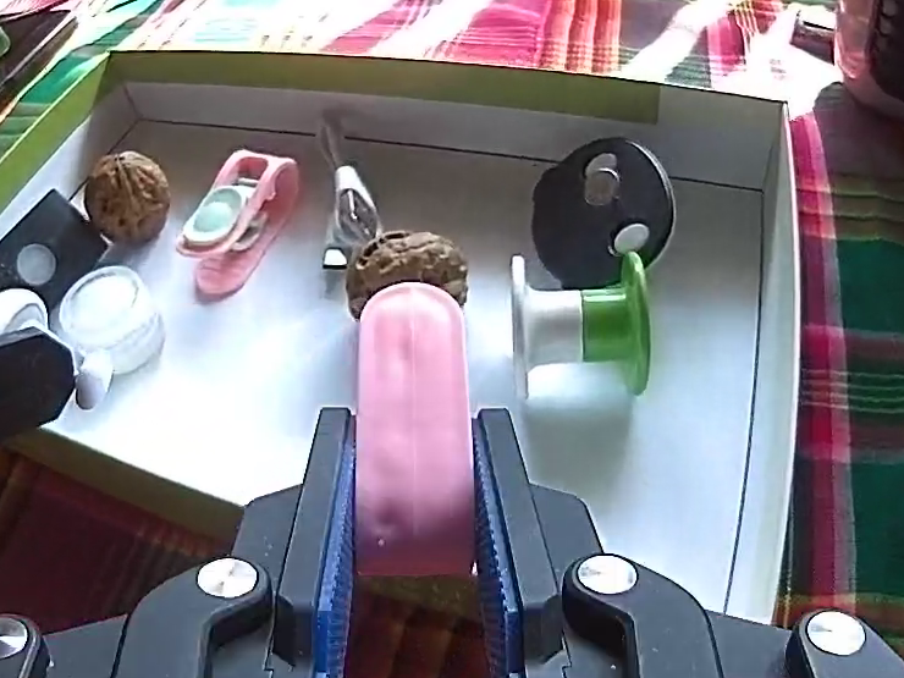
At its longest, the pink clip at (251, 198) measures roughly 4.7 centimeters.
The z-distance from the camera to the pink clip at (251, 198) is 21.9 centimeters.
